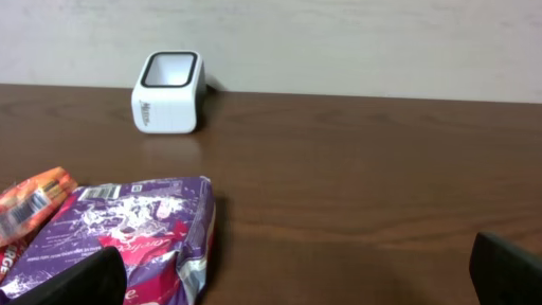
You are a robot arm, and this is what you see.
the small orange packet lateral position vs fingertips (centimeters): left: 21.6
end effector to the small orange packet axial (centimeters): 14.2
